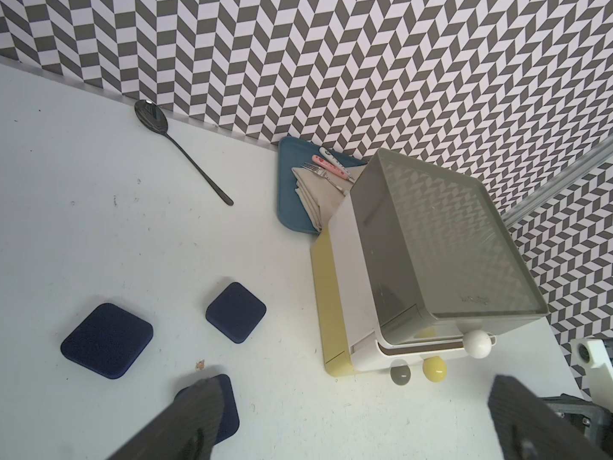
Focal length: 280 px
* **fingertip advance needed to reach the dark blue tray at column 291, row 210:** 39.3 cm.
